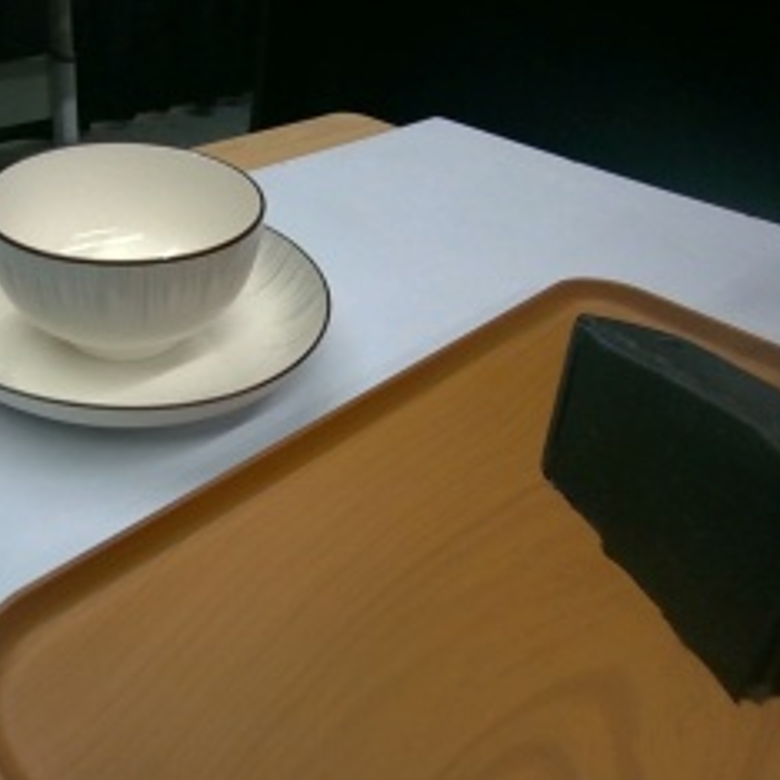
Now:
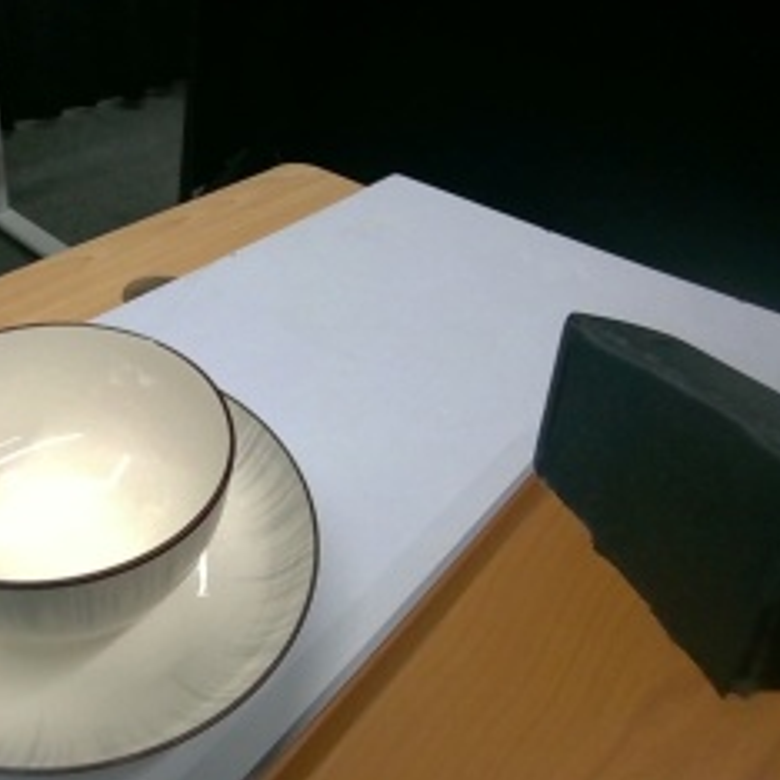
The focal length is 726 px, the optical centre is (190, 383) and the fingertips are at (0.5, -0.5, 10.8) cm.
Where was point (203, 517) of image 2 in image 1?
[235, 241]
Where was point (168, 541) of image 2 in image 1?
[203, 250]
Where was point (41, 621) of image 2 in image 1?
[109, 303]
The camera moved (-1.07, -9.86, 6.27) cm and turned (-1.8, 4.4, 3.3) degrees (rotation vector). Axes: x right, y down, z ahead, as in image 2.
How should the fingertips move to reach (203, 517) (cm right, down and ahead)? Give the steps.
In image 1: (235, 241)
Lens distortion: small
With the camera's turn undone = (235, 241) rotated by (1.8, -4.4, -3.3) degrees = (170, 217)
Parallax in y = 217 − 517 = -300 px
Pixels from centre = 217 − 383 = -166 px
Depth = (focal length × move down − pixels from centre × move ahead) ÷ parallax = (726 × (-9.86) − (-166) × 6.27) ÷ (-300) = (-7158.36 − (-1040.82)) ÷ (-300) = -6117.54 ÷ (-300) = 20.4 cm
Right of the camera = (x − centre x) × depth ÷ focal length = (203 − 190) × 20.4 ÷ 726 = 0.4 cm
Down from the camera = (y − centre y) × depth ÷ focal length = (517 − 383) × 20.4 ÷ 726 = 3.8 cm
Offset = (right, down, depth) − fingertips = (0.4, 3.8, 20.4) − (0.5, -0.5, 10.8) = (-0.1, 4.3, 9.6) cm
Between the fingers? no
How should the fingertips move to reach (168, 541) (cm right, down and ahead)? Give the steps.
In image 1: (203, 250)
Lens distortion: small
With the camera's turn undone = (203, 250) rotated by (1.8, -4.4, -3.3) degrees = (139, 227)
Parallax in y = 227 − 541 = -314 px
Pixels from centre = 227 − 383 = -156 px
Depth = (focal length × move down − pixels from centre × move ahead) ÷ parallax = (726 × (-9.86) − (-156) × 6.27) ÷ (-314) = (-7158.36 − (-978.12)) ÷ (-314) = -6180.24 ÷ (-314) = 19.7 cm
Right of the camera = (x − centre x) × depth ÷ focal length = (168 − 190) × 19.7 ÷ 726 = -0.6 cm
Down from the camera = (y − centre y) × depth ÷ focal length = (541 − 383) × 19.7 ÷ 726 = 4.3 cm
Offset = (right, down, depth) − fingertips = (-0.6, 4.3, 19.7) − (0.5, -0.5, 10.8) = (-1.1, 4.8, 8.9) cm
Between the fingers? no
